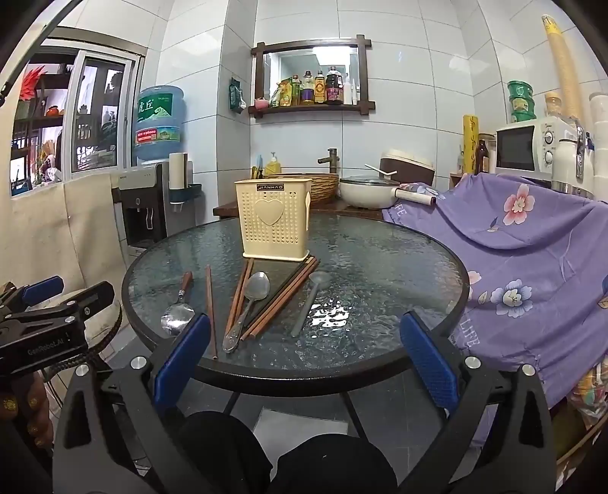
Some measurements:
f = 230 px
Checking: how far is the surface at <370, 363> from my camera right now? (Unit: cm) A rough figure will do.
approx. 20 cm

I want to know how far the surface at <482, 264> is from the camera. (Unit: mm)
approx. 596 mm

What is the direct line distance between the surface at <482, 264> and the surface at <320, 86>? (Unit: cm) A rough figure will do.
approx. 122 cm

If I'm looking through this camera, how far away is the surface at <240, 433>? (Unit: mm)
approx. 275 mm

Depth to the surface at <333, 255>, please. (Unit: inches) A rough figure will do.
approx. 20 in

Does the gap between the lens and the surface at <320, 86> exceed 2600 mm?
nope

